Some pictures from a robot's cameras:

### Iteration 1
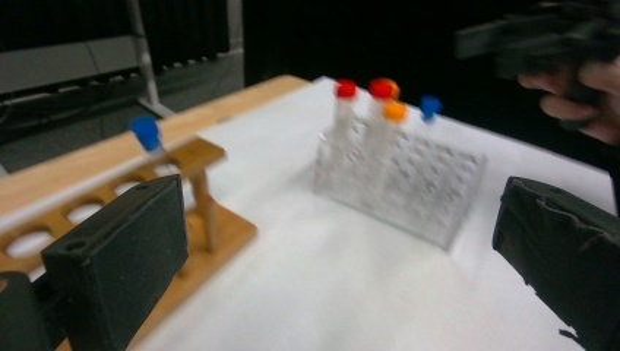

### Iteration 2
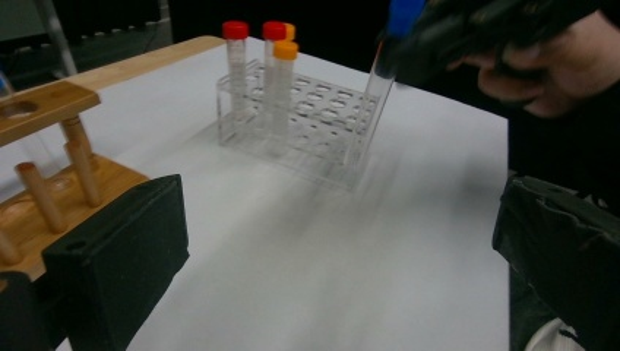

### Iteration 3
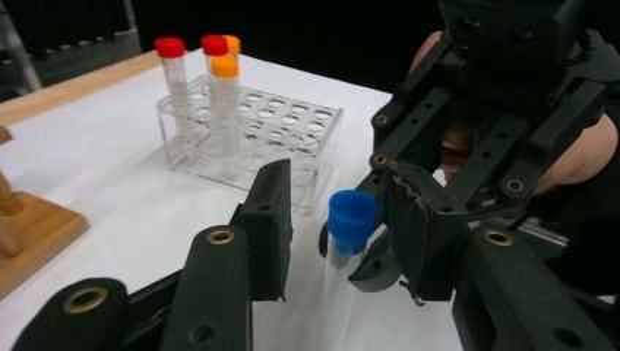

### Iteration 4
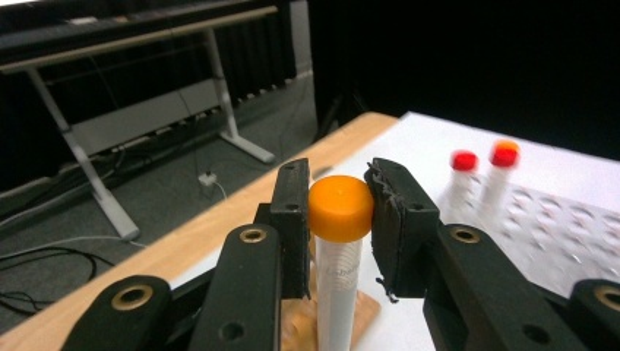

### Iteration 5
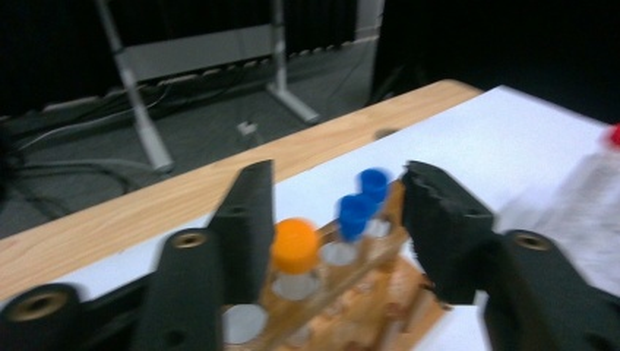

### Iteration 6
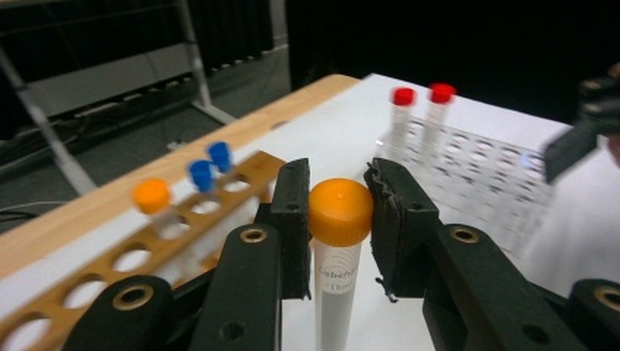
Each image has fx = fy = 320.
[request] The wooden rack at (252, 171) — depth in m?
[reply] 0.27 metres.
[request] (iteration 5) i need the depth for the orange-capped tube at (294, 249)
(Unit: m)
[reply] 0.12 metres.
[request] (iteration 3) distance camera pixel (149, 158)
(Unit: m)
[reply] 0.33 metres.
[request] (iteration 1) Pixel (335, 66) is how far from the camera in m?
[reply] 1.32 metres.
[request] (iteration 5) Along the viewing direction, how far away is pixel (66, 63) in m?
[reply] 1.61 metres.
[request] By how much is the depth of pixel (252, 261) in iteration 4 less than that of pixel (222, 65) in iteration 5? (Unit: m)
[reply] 1.98 metres.
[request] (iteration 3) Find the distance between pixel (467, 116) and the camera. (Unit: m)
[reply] 0.16 metres.
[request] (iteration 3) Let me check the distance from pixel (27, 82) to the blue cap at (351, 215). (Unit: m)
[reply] 1.91 metres.
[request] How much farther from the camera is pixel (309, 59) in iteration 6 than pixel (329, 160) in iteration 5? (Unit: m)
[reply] 1.13 metres.
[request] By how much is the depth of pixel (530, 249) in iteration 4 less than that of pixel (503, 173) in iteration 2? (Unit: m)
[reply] 0.11 metres.
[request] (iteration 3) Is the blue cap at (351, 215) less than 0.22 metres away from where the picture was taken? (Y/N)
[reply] Y.
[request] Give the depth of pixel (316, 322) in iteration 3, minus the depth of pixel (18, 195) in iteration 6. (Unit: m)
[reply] -1.11 metres.
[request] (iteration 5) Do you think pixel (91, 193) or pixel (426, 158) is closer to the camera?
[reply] Pixel (426, 158).
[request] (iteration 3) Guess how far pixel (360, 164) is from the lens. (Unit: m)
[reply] 0.37 metres.
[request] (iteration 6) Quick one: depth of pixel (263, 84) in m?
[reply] 2.17 metres.
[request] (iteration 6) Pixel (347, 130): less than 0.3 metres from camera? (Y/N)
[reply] N.
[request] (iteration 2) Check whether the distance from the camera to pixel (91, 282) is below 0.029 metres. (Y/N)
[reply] N.
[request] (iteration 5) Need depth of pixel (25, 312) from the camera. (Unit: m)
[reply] 0.05 metres.
